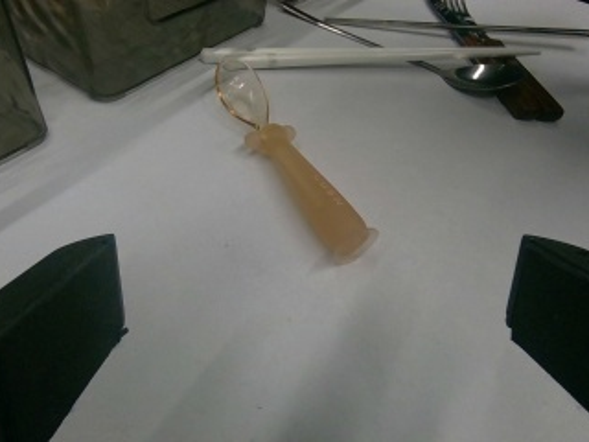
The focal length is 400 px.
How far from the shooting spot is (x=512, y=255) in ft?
0.623

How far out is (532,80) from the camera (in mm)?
282

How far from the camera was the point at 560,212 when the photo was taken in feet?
0.711

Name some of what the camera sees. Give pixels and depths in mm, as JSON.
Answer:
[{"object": "small spoon", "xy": [306, 188], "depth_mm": 178}]

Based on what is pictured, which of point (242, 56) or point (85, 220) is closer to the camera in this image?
point (85, 220)

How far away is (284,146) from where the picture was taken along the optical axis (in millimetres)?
196

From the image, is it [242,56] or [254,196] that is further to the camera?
[242,56]

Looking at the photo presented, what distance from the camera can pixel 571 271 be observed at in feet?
0.235

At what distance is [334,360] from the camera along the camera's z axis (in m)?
0.142

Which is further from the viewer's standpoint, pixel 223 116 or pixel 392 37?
pixel 392 37

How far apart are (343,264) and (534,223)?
0.361 ft

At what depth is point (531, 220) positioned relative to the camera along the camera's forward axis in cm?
20.8

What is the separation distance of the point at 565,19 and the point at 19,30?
0.483 m

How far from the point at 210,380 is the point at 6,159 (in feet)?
0.438

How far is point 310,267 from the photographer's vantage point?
165 millimetres

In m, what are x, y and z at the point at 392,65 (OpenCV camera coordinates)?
(0.069, -0.111, 0.286)

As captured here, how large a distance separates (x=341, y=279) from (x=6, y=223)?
0.134 meters

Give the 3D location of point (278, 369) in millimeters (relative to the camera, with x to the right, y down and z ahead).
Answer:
(-6, 51, 136)
